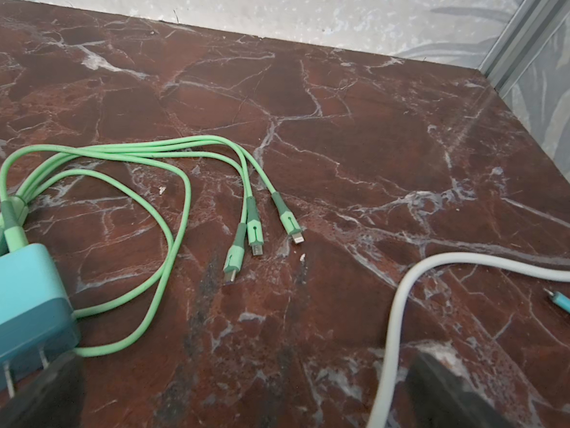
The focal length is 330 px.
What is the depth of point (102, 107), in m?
0.27
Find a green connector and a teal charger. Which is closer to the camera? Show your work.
Green connector: pixel (287, 218), depth ≈ 21.5 cm
Teal charger: pixel (13, 328), depth ≈ 13.2 cm
Depths: 13.2 < 21.5
Closer to the camera: teal charger
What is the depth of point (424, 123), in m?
0.32
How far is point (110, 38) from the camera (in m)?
0.35
